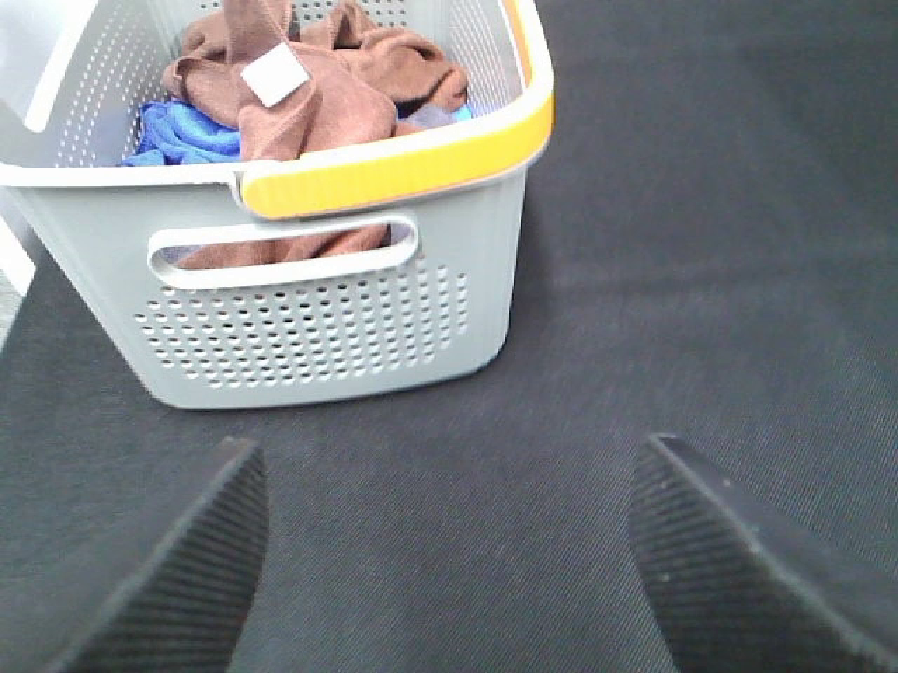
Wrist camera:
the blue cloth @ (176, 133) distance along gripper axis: 39.4 cm.
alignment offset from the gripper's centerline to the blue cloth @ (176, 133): Left 18.1 cm; up 1.2 cm.
